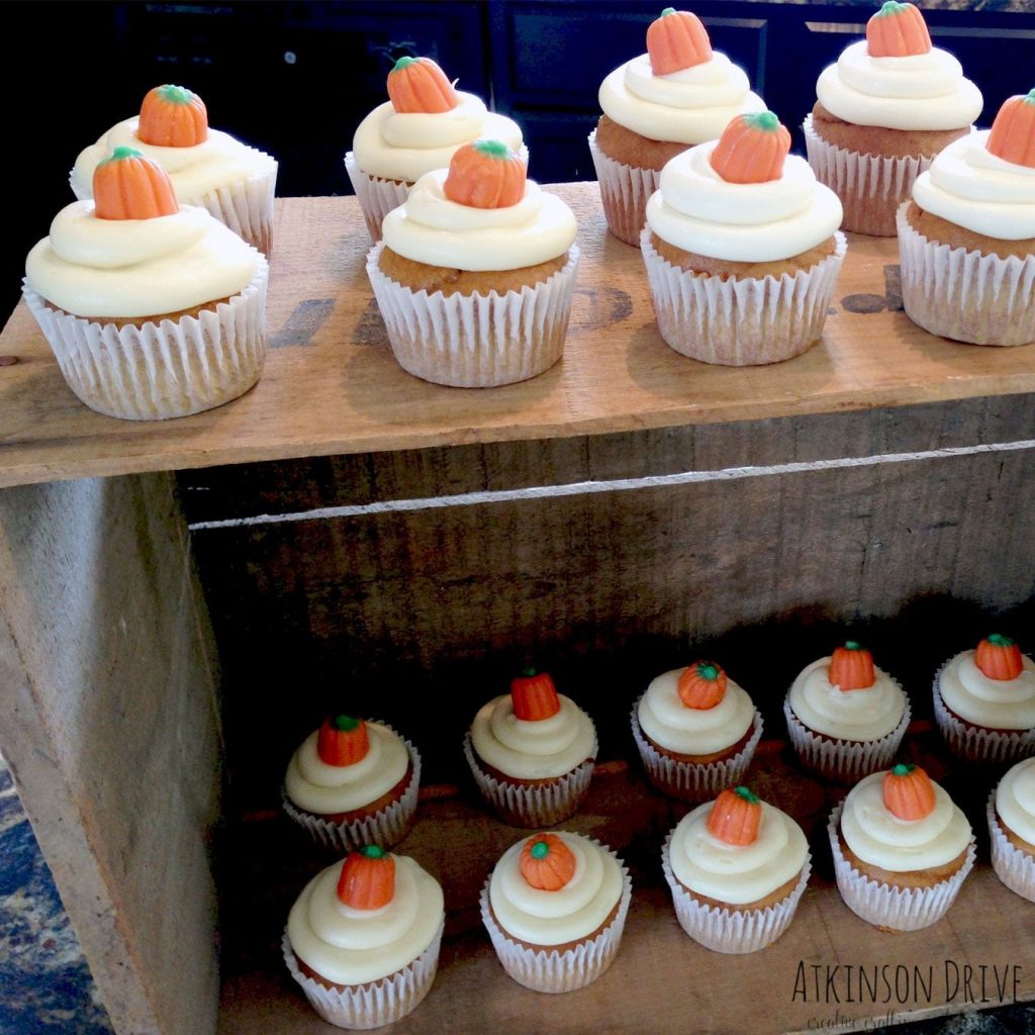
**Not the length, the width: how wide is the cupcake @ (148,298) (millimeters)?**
77 mm

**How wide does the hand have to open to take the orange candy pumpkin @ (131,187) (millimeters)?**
26 mm

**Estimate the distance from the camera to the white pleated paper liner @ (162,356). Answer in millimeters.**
528 mm

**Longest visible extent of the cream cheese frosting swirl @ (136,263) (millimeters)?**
67 mm

